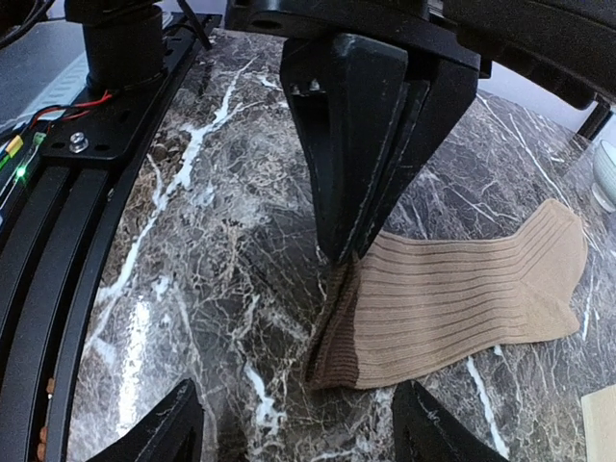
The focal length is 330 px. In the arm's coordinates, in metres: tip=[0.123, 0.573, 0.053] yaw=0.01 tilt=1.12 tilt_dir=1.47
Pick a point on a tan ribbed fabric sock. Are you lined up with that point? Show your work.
Tan ribbed fabric sock: at (422, 305)
Going straight down, the gripper lands at: (280, 412)
Gap right in the image ≈ 0.077 m
Gap up in the image ≈ 0.056 m
Image right, in the arm's axes = (cos(yaw), sin(yaw)) = (cos(0.01), sin(0.01)) = (1.000, 0.010)
Image up, in the arm's axes = (-sin(yaw), cos(yaw)) = (-0.010, 1.000)
Move = gap right × image right + gap up × image up = 0.077 × (1.000, 0.010) + 0.056 × (-0.010, 1.000) = (0.076, 0.057) m
New position = tip + move = (0.123, 0.573) + (0.076, 0.057) = (0.199, 0.630) m
Length of the move = √(0.076² + 0.057²) = 0.095 m
Lined up (within 0.02 m)? 0.095 ≥ 0.02, so no
